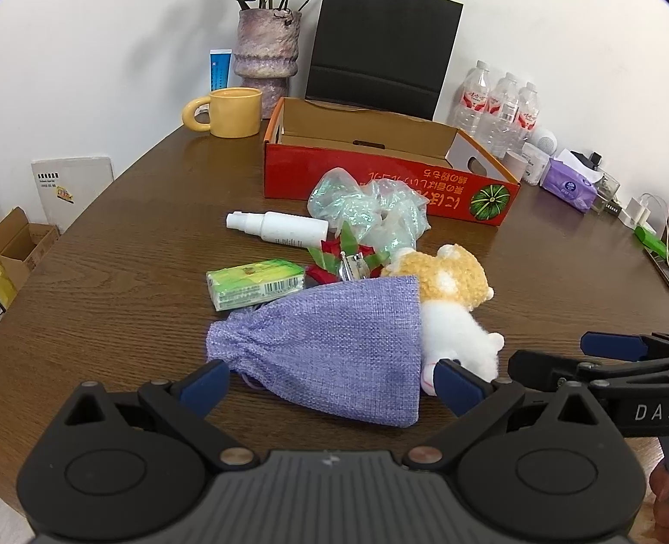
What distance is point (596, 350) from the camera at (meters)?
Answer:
0.178 m
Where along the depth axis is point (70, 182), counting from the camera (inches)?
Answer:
31.0 in
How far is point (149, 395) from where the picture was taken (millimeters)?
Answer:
80 mm
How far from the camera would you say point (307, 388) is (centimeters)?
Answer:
18.3 cm
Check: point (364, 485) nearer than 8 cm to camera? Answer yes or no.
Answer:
yes
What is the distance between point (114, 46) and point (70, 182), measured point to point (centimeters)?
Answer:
49.7 cm
